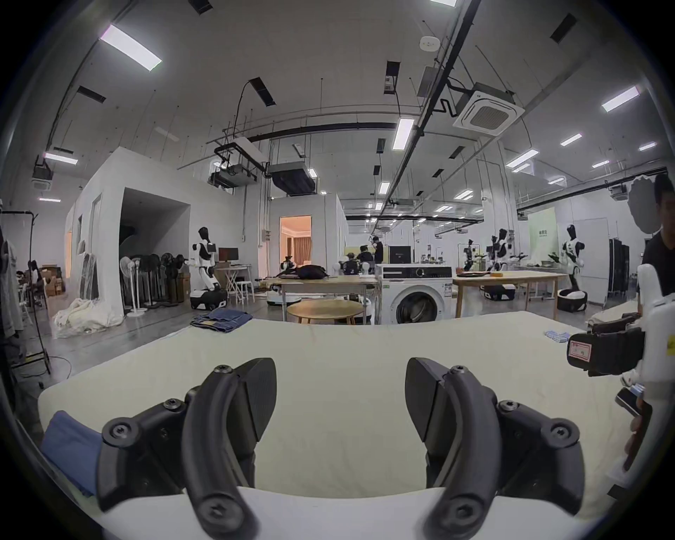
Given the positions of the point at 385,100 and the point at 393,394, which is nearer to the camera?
the point at 393,394

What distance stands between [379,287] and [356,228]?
7.234 metres

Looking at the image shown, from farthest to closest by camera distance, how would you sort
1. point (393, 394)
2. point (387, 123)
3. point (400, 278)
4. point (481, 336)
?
point (387, 123) > point (400, 278) > point (481, 336) > point (393, 394)

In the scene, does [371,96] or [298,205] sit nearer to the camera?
[371,96]

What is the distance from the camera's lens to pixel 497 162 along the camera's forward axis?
484.6 cm

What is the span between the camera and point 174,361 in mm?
466

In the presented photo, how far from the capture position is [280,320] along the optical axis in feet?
9.810

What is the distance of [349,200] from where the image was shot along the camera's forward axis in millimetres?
8908

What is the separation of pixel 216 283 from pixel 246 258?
8.748 ft

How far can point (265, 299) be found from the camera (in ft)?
14.775

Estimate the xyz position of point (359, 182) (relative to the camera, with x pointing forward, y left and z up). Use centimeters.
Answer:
(860.9, -97.5, 402.5)

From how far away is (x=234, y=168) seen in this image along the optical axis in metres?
4.584

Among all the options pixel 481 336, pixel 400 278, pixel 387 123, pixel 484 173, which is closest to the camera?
pixel 481 336

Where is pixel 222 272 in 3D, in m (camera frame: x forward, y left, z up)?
(4.288, 2.774, -0.042)

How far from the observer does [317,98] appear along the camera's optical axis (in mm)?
4045

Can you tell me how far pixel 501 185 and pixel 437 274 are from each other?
662.3 cm

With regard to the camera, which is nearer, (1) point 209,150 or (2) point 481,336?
(2) point 481,336

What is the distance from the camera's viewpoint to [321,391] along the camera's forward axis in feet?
1.444

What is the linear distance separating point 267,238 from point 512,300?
7.156 metres

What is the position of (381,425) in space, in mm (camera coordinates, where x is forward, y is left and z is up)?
(313, -87, -306)

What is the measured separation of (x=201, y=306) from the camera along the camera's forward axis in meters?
3.099

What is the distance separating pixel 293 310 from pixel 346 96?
5475 millimetres

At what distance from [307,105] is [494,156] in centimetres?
638.7
